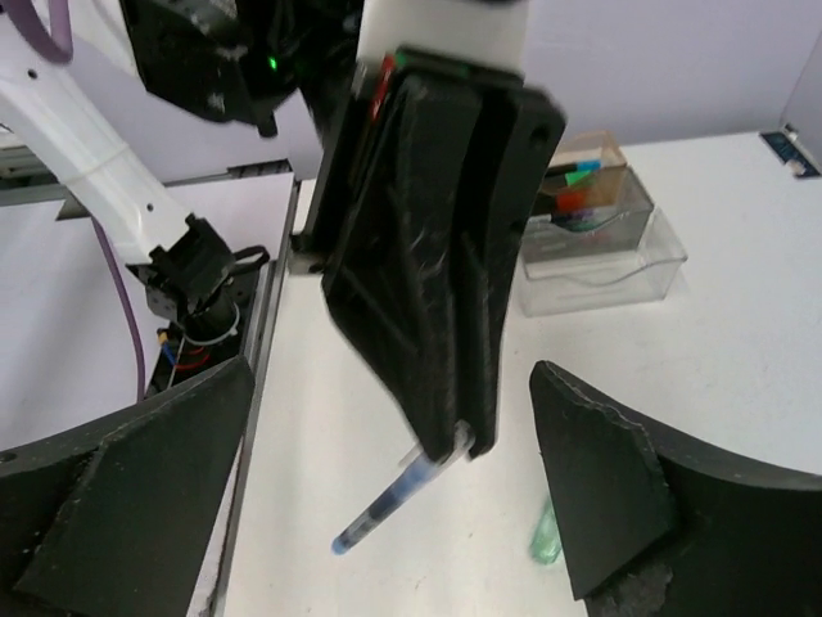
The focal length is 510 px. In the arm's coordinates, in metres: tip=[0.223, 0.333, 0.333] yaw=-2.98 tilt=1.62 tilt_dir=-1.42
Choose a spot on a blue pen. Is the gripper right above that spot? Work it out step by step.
Blue pen: at (420, 472)
Going straight down, the gripper lands at: (410, 473)
Error right in the image ≈ 0.005 m
Error up in the image ≈ -0.005 m
Image right, in the arm's axes = (cos(yaw), sin(yaw)) = (cos(-2.98), sin(-2.98)) = (-0.987, -0.161)
Image up, in the arm's axes = (-sin(yaw), cos(yaw)) = (0.161, -0.987)
Move = error right × image right + error up × image up = 0.005 × (-0.987, -0.161) + (-0.005) × (0.161, -0.987) = (-0.006, 0.004) m
New position = tip + move = (0.223, 0.333) + (-0.006, 0.004) = (0.217, 0.337) m
Length of the move = √((-0.006)² + 0.004²) = 0.007 m
Lined up (within 0.02 m)? 0.007 < 0.02, so yes
